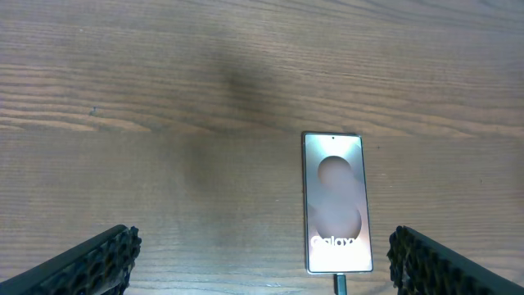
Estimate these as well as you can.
| jaw tips to the phone at x=336, y=197 forward along the approach axis | 18.8 cm |
